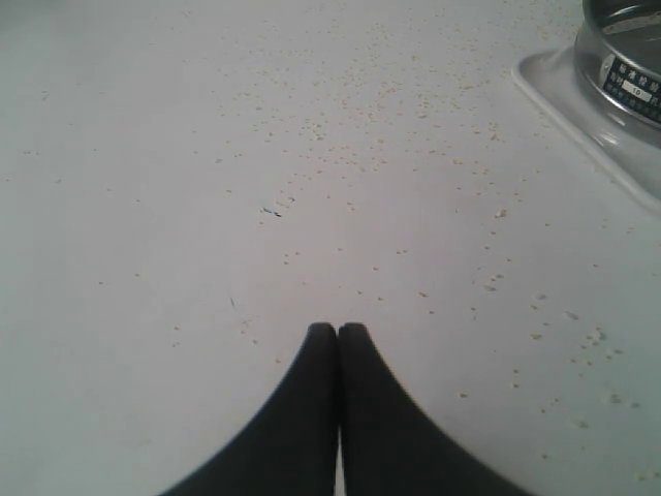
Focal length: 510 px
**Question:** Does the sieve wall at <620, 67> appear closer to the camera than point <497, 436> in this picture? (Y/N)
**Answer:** N

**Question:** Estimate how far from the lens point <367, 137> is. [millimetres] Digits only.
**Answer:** 367

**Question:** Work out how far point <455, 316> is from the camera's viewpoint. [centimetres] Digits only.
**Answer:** 25.9

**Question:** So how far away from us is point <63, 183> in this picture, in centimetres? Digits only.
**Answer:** 35.2

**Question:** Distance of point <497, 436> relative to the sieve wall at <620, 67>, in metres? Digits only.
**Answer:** 0.245

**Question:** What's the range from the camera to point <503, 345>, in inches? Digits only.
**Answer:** 9.7

